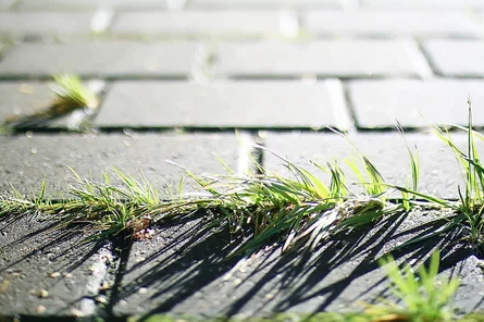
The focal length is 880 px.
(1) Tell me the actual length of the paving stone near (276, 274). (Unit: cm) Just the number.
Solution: 20.0
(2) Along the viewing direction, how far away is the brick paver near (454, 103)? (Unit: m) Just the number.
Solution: 0.671
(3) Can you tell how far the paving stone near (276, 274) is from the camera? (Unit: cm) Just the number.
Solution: 50.0
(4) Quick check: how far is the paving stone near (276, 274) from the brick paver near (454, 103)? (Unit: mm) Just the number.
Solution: 238
